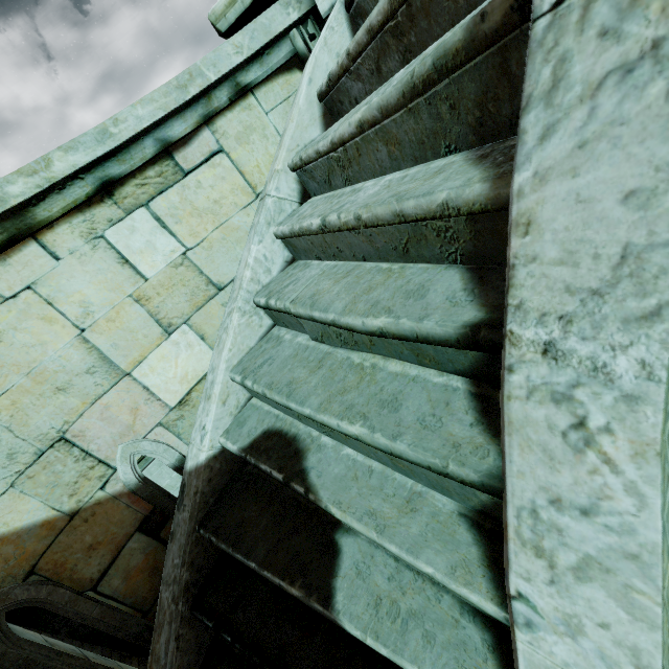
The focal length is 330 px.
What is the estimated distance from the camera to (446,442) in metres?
0.93

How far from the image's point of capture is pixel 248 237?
259 cm

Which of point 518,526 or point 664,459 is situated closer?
point 664,459

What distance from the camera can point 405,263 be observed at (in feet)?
4.41

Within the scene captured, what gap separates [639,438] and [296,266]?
211 centimetres

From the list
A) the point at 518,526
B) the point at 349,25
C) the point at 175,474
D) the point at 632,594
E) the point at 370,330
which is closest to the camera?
the point at 632,594

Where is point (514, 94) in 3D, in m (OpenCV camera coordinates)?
(0.45, -0.60, 0.84)

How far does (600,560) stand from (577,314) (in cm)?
46

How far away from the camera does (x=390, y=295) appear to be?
124cm

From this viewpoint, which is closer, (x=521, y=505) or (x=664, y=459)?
(x=664, y=459)

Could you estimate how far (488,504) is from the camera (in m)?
0.92

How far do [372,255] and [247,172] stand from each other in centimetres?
173

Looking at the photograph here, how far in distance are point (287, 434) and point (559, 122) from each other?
5.79ft

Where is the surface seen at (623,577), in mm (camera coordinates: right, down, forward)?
(510, 429, 590)

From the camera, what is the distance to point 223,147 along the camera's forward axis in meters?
2.58

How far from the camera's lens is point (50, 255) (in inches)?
83.8

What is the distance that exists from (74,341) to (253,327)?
1.15 m

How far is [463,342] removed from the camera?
89 cm

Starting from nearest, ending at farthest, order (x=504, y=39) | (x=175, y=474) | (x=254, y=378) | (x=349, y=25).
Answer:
(x=504, y=39) < (x=254, y=378) < (x=349, y=25) < (x=175, y=474)

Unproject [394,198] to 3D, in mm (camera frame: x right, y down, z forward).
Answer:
(206, -467, 1145)

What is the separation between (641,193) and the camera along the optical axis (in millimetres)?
493

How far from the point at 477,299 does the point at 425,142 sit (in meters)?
0.66

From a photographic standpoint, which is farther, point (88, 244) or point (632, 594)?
point (88, 244)
